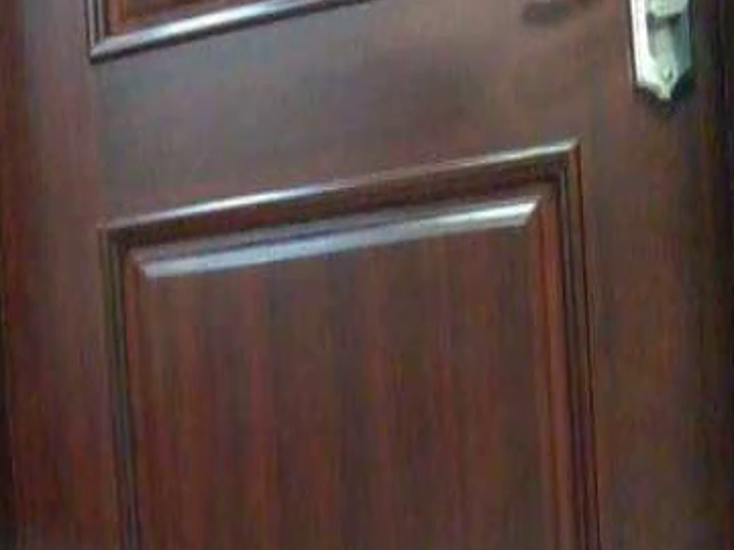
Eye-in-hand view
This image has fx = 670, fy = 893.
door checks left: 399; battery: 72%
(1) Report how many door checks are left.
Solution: 399 door checks
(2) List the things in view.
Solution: a paneled door, a metal handle plate
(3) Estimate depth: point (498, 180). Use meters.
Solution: 0.595
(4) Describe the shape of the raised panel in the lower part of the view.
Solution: rectangular, with sharp corners
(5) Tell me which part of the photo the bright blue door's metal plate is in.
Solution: The door is dark reddish-brown, not bright blue, and its metal plate is at the top right.
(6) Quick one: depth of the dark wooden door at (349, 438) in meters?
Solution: 0.595
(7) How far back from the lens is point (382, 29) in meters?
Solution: 0.616
